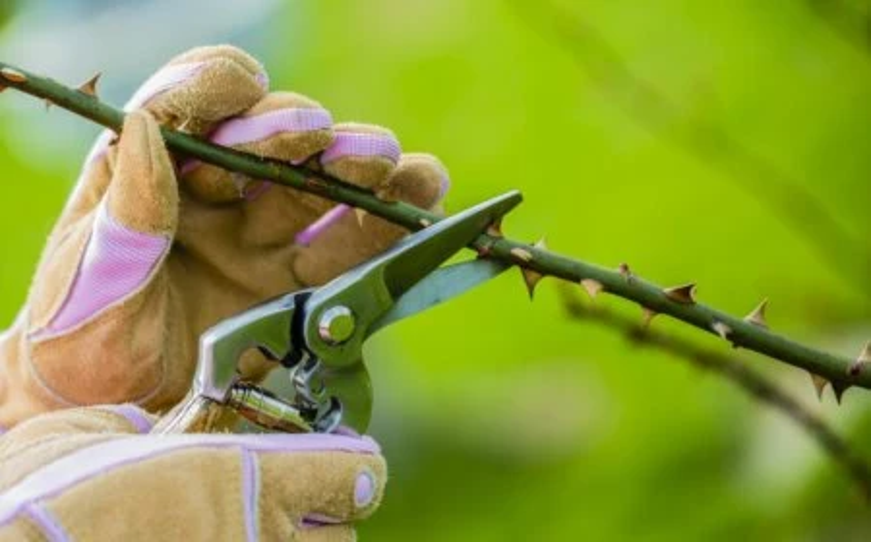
Q: i need the depth for the shear blade at (442, 289)
Report lengths in cm.
A: 73.9cm
Q: Let me check the distance from the shear blade at (442, 289) to pixel (355, 308). Report lengths in cm.
A: 4.1cm
Q: What is the depth value of the metal blade at (388, 281) (cm)?
A: 71.9cm
Q: Can you tell how far the pruning shears is from the camera (cm)?
A: 70.0cm
Q: Give me the depth of the glove finger at (111, 237). Report lengths in cm.
A: 77.3cm
Q: Pixel (126, 415) is how far from the camera (cm)?
A: 75.2cm
